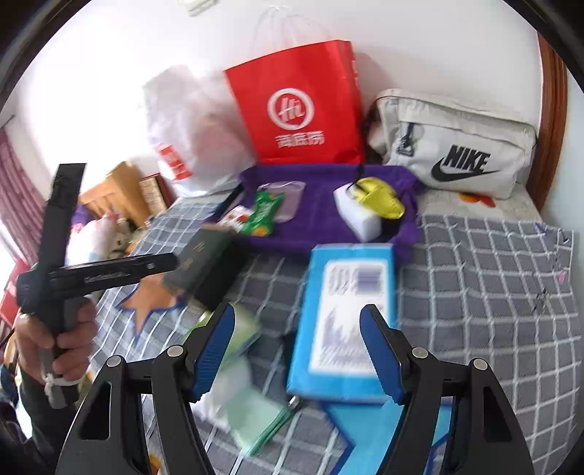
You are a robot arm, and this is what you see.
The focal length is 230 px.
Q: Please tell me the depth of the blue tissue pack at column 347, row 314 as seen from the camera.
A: 19.2 cm
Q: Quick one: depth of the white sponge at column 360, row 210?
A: 28.7 cm
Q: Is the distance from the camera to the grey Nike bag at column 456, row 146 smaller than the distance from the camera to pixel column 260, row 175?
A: Yes
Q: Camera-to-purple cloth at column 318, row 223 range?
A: 35.6 cm
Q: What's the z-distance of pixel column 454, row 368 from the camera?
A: 6.2 cm
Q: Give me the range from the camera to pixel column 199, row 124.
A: 37.7 cm
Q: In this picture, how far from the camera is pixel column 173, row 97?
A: 31.5 cm
